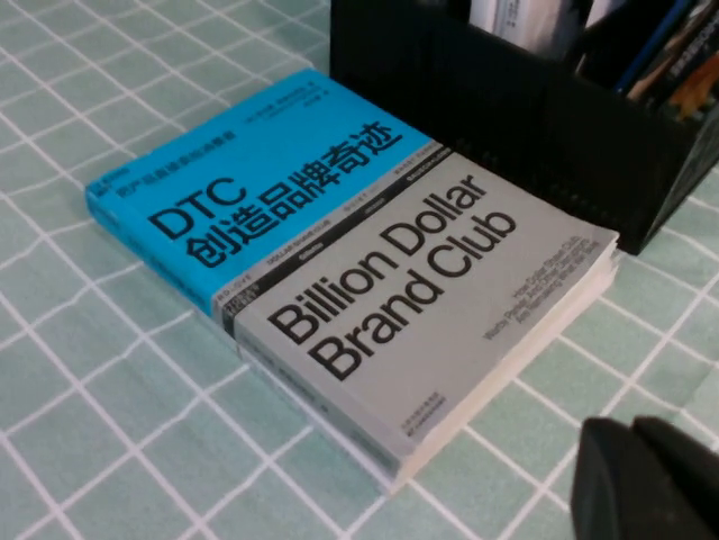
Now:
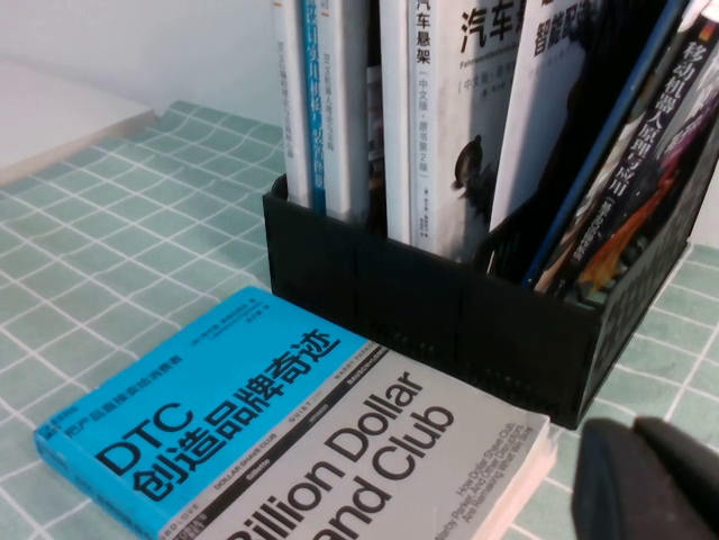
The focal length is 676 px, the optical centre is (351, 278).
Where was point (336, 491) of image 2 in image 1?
[389, 280]
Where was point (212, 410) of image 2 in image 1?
[266, 189]
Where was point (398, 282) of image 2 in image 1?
[474, 78]
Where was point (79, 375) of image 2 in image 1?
[127, 142]
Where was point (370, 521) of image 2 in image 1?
[421, 311]
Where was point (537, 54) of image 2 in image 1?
out of view
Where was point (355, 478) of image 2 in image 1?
[409, 271]
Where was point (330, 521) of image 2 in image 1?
[381, 306]
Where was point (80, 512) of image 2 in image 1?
[131, 273]
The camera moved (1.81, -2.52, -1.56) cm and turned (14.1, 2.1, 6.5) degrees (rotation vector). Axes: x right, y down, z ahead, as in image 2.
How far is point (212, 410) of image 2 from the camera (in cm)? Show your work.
Match in image 1: (266, 189)
Lens distortion: small
Corrected for the turn = (266, 189) rotated by (-14.1, -2.1, -6.5) degrees = (241, 368)
Shift in y = 368 − 410 = -42 px
Pixels from centre = 368 − 278 = 90 px
Depth = (focal length × move down − pixels from centre × move ahead) / shift = (676 × (-2.52) − 90 × (-1.56)) / (-42) = (-1703.52 − (-140.4)) / (-42) = -1563.12 / (-42) = 37.2 cm
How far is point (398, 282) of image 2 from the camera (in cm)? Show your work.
Match in image 1: (474, 78)
Lens distortion: small
Corrected for the turn = (474, 78) rotated by (-14.1, -2.1, -6.5) degrees = (431, 240)
Shift in y = 240 − 282 = -42 px
Pixels from centre = 240 − 278 = -38 px
Depth = (focal length × move down − pixels from centre × move ahead) / shift = (676 × (-2.52) − (-38) × (-1.56)) / (-42) = (-1703.52 − 59.28) / (-42) = -1762.8 / (-42) = 42.0 cm
